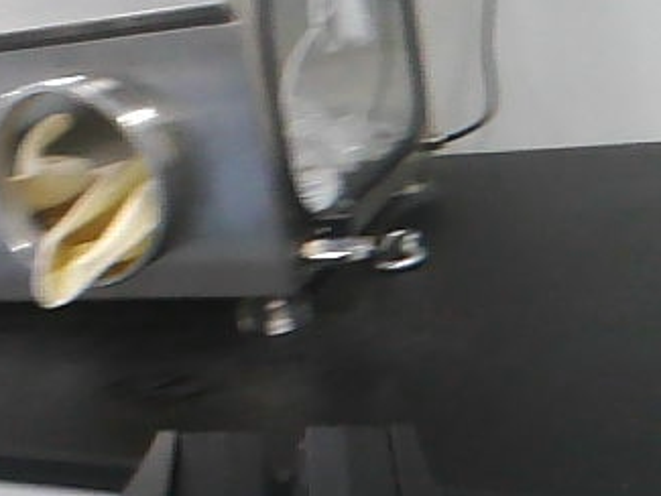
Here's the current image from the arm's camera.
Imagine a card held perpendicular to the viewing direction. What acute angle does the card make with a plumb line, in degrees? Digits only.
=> 17
